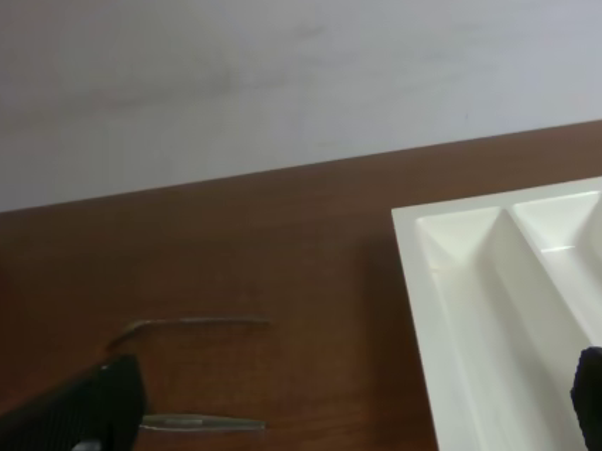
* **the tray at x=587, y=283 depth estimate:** 14.4in
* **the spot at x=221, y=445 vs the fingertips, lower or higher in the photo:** lower
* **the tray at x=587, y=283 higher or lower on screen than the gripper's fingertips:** higher
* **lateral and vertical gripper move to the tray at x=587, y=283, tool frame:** 7.1in right and 5.5in down
